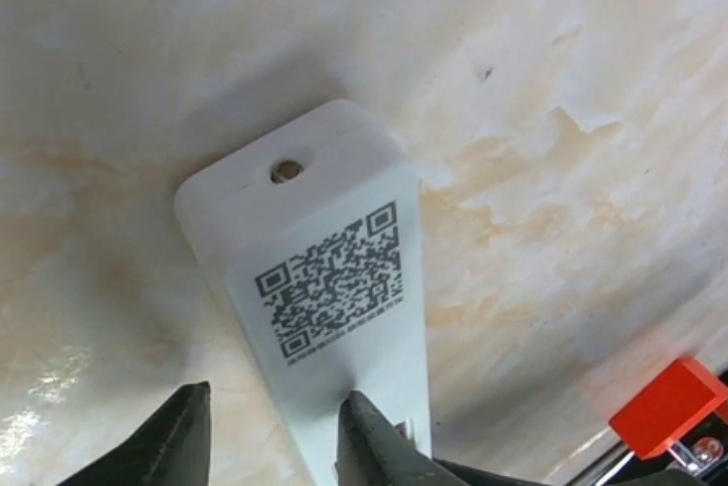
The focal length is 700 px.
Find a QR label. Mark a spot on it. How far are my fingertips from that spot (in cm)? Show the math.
Where the fingertips would meet: at (268, 409), depth ≈ 14.9 cm
QR label: at (335, 285), depth ≈ 11.7 cm
Forward = object depth − fingertip depth = 11.7 − 14.9 = -3.2 cm
Right of the fingertips ≈ 1.1 cm
Down from the fingertips ≈ -2.5 cm
Distance = √(forward² + right² + down²) = √((-3.2)² + 1.1² + (-2.5)²) = 4.2 cm
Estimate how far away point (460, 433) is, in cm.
26.9
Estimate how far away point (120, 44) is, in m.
0.092
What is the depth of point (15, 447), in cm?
14.3
